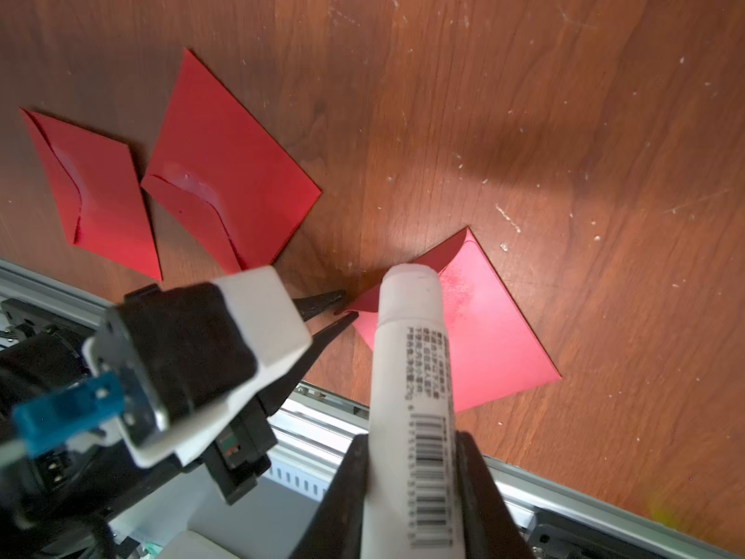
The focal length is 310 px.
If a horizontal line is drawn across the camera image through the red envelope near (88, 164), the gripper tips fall below it.
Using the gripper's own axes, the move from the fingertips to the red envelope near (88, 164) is 9.8 inches to the left, 2.0 inches up and 7.1 inches forward.
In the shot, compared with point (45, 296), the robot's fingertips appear lower.
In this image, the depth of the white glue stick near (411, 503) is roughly 2.8 inches.
